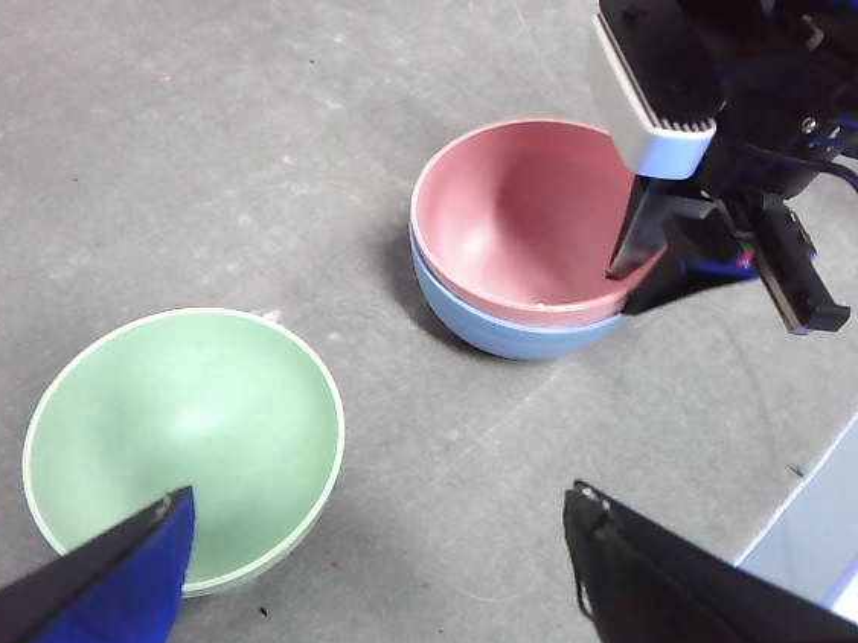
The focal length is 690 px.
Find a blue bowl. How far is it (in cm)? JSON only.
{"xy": [497, 335], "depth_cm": 39.4}
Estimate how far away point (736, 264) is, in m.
0.294
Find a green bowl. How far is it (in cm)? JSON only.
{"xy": [209, 399], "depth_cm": 40.1}
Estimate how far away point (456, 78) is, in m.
0.605
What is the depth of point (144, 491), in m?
0.390
